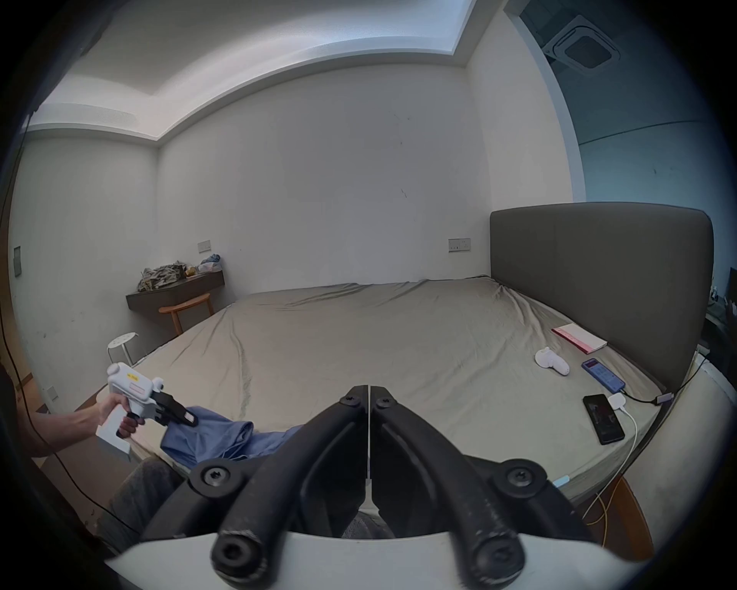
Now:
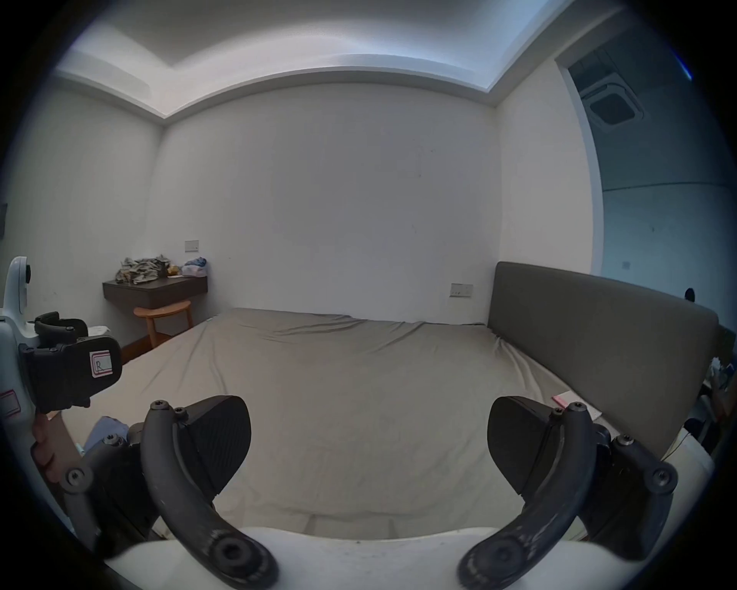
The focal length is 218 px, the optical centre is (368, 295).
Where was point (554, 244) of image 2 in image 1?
[536, 183]
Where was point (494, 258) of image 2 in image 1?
[487, 210]
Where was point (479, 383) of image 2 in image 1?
[476, 321]
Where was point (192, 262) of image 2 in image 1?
[207, 260]
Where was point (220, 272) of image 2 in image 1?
[233, 265]
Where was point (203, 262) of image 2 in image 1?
[216, 258]
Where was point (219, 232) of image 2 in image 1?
[227, 228]
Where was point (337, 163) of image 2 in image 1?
[323, 147]
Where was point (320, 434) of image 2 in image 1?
[321, 368]
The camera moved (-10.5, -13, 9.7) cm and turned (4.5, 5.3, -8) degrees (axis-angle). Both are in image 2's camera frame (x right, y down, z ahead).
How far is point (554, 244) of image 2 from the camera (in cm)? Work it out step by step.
In image 1: (536, 183)
Lens distortion: too large to triangulate
Depth ≈ 86.5 cm
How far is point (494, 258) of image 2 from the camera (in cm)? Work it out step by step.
In image 1: (487, 210)
Lens distortion: too large to triangulate
Depth ≈ 145.3 cm
